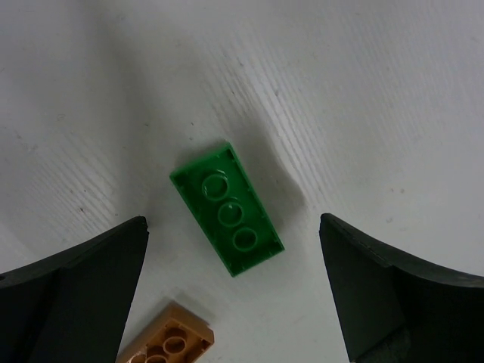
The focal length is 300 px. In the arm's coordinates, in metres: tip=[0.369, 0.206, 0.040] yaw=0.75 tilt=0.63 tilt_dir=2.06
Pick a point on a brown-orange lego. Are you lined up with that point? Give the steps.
Brown-orange lego: at (166, 344)
Where the gripper would land, going straight down: (232, 221)
Error right in the picture ≈ -0.038 m
Error up in the picture ≈ -0.074 m
Picture right, in the arm's axes = (cos(yaw), sin(yaw)) = (cos(0.75), sin(0.75)) = (0.732, 0.682)
Picture up, in the arm's axes = (-sin(yaw), cos(yaw)) = (-0.682, 0.732)
Move = error right * picture right + error up * picture up = -0.038 * (0.732, 0.682) + (-0.074) * (-0.682, 0.732) = (0.023, -0.080) m
Target = tip + move = (0.369, 0.206) + (0.023, -0.080) = (0.392, 0.126) m
Distance to move = sqrt(0.023^2 + (-0.080)^2) = 0.083 m
Lined up (within 0.02 m)? 0.083 >= 0.02, so no
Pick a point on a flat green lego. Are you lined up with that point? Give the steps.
Flat green lego: at (227, 208)
Where the gripper would land, going straight down: (232, 221)
Error right in the picture ≈ -0.002 m
Error up in the picture ≈ 0.008 m
Picture right, in the arm's axes = (cos(yaw), sin(yaw)) = (cos(0.75), sin(0.75)) = (0.732, 0.682)
Picture up, in the arm's axes = (-sin(yaw), cos(yaw)) = (-0.682, 0.732)
Move = error right * picture right + error up * picture up = -0.002 * (0.732, 0.682) + 0.008 * (-0.682, 0.732) = (-0.007, 0.004) m
Target = tip + move = (0.369, 0.206) + (-0.007, 0.004) = (0.362, 0.210) m
Distance to move = sqrt((-0.007)^2 + 0.004^2) = 0.008 m
Lined up (within 0.02 m)? 0.008 < 0.02, so yes
